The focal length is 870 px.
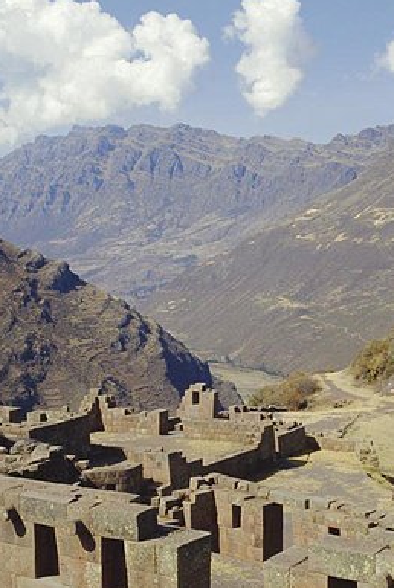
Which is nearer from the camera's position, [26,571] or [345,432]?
[26,571]

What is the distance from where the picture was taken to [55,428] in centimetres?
3518

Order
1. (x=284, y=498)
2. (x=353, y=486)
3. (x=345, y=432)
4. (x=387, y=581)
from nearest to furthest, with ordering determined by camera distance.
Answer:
(x=387, y=581), (x=284, y=498), (x=353, y=486), (x=345, y=432)

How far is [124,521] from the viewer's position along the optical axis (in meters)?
13.0

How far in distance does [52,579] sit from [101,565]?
3.81 ft

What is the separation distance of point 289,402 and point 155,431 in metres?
31.1

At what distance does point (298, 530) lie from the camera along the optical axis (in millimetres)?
18723

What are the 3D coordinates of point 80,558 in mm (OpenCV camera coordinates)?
(-1837, 4159, 13473)

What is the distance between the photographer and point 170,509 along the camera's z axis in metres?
22.9

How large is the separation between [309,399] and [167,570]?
5677 cm

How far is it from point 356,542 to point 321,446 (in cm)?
2826

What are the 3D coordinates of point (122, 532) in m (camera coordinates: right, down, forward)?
(-1.12, 3.61, 13.00)

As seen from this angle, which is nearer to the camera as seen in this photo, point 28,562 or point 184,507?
point 28,562

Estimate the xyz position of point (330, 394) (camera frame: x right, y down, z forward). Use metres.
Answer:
(10.64, 8.06, 69.18)

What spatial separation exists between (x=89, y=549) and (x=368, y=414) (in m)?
42.1

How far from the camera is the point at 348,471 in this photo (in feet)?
116

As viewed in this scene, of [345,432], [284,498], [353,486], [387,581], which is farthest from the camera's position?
[345,432]

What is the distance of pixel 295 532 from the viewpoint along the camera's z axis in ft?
61.8

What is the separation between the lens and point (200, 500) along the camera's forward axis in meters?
22.9

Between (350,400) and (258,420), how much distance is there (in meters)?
24.9

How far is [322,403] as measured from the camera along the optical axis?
213 ft

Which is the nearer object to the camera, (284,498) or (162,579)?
(162,579)

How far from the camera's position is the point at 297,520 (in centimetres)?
1880
